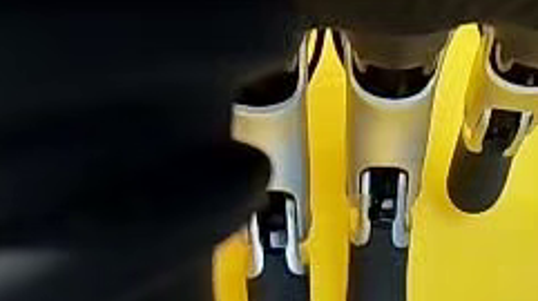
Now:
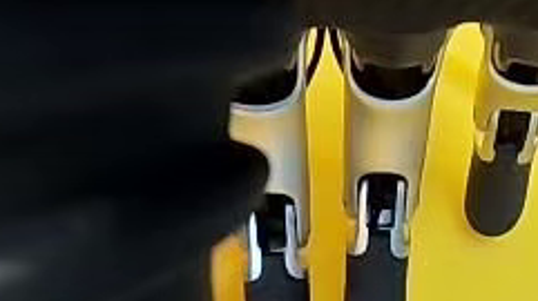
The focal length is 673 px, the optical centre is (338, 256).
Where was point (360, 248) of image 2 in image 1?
moved
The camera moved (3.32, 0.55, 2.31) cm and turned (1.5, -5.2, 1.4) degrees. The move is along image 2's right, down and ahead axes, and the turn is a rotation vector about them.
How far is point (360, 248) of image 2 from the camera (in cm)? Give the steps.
In image 1: it moved, so can't triangulate
Estimated depth ≈ 14.3 cm
